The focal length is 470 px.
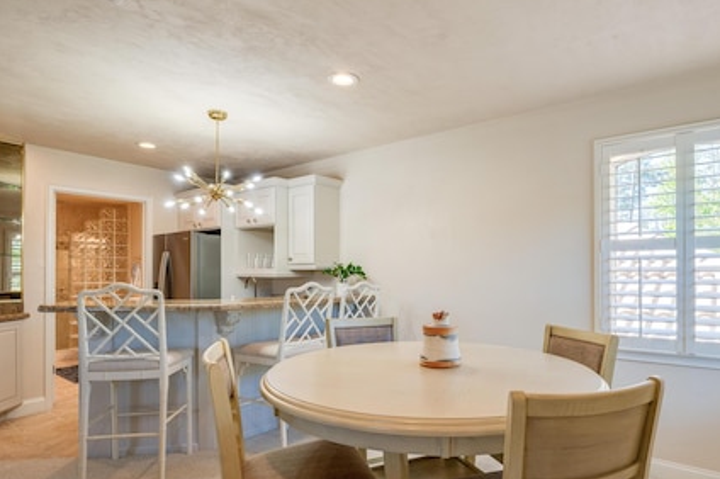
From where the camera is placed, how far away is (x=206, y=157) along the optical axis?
464 centimetres

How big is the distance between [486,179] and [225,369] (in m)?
2.57

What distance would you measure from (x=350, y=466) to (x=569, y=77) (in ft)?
7.86

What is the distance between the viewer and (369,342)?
253 cm

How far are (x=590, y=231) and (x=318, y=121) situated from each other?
2068mm

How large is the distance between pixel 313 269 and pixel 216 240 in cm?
133

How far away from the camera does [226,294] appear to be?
199 inches

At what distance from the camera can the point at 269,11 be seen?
2.14 m

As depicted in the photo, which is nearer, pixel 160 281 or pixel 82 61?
pixel 82 61

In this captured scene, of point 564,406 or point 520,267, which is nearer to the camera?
point 564,406

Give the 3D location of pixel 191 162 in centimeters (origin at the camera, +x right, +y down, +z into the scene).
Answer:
(-163, -74, 484)

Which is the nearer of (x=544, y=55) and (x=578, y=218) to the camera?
(x=544, y=55)

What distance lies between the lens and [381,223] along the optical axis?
13.6 ft

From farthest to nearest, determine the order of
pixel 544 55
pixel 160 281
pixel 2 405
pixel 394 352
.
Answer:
pixel 160 281 > pixel 2 405 > pixel 544 55 > pixel 394 352

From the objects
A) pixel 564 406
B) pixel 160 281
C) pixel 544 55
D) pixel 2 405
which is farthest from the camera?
pixel 160 281

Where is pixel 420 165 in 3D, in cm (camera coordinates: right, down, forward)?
(52, -60, 387)

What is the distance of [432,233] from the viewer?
3745mm

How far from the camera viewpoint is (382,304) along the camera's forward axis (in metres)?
4.08

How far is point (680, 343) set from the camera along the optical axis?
244 centimetres

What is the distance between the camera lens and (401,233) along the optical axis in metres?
3.98

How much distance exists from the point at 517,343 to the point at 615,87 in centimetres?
176

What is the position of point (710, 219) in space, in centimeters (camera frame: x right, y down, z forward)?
(192, -10, 238)

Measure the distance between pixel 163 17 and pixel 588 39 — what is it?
77.2 inches
